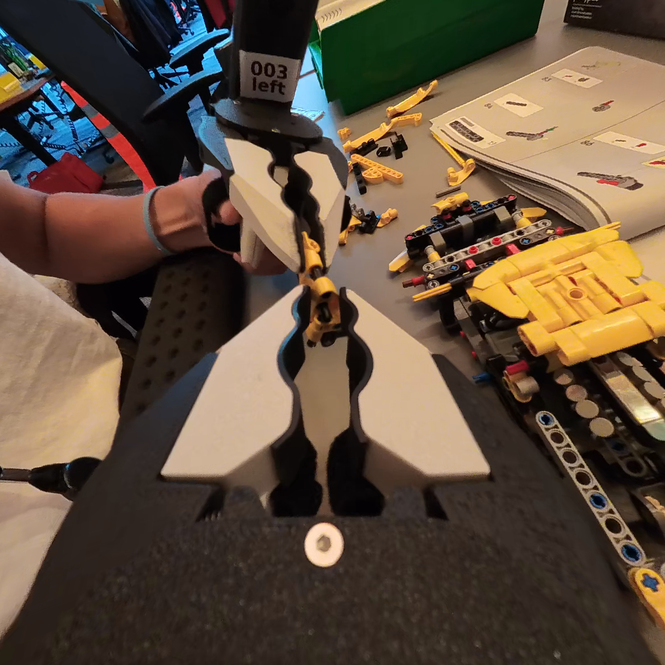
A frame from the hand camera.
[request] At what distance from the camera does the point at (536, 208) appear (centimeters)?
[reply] About 24.8 cm from the camera.
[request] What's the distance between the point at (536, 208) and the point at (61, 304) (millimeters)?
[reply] Roughly 400 mm.
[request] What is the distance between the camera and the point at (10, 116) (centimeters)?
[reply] About 254.7 cm.
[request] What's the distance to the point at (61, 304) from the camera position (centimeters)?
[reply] It's 27.2 cm away.
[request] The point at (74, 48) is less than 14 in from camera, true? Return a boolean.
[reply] false
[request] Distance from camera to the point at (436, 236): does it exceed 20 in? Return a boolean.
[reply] false
